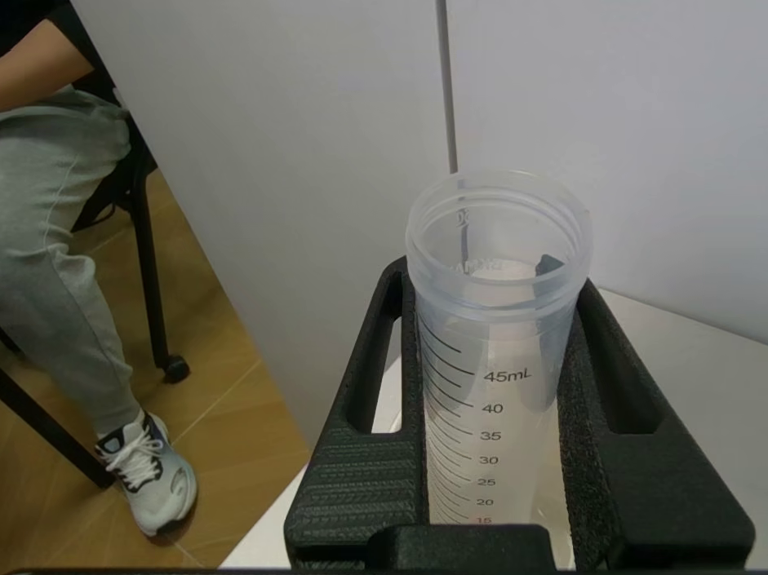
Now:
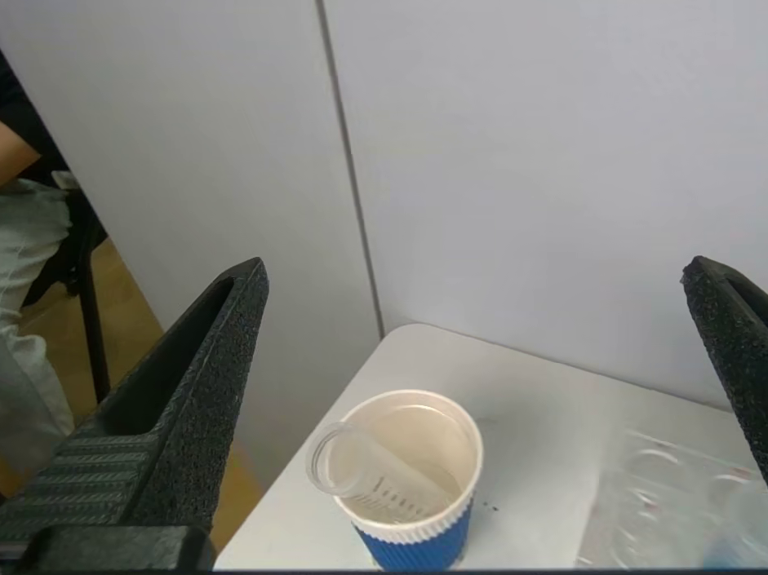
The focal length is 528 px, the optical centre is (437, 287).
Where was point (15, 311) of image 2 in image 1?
[65, 229]
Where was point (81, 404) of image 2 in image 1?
[132, 333]
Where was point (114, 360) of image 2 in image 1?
[170, 291]
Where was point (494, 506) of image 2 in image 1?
hidden
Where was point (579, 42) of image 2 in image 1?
out of view
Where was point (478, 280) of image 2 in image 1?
[614, 200]
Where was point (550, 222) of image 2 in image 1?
[764, 99]
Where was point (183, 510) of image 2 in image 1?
on the gripper
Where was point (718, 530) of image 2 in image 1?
out of view
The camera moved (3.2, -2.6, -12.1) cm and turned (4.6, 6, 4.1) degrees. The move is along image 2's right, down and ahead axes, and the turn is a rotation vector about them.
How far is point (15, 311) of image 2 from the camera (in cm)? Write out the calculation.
Match in image 1: (65, 229)
Lens distortion: small
Without the rotation = (65, 229) rotated by (-4.6, -6, -4.1) degrees = (-25, 299)
Parallax in x = -25 - 15 = -40 px
Pixels from centre = -25 - 437 = -462 px
Depth = (focal length · move right - pixels from centre · move ahead) / parallax = (528 · 3.2 - (-462) · (-12.1)) / (-40) = (1689.6 - 5590.2) / (-40) = -3900.6 / (-40) = 97.5 cm
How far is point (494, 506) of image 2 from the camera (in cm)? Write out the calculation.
Match in image 1: hidden, so can't triangulate
Estimated depth ≈ 35.5 cm
